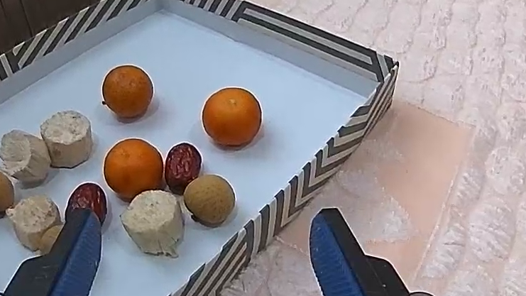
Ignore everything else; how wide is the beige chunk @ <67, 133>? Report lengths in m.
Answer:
0.028 meters.
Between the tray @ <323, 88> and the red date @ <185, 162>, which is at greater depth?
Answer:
The tray.
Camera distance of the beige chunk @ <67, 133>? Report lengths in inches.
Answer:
9.9 inches.
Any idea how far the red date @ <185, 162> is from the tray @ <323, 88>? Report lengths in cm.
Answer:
11.5 centimeters.
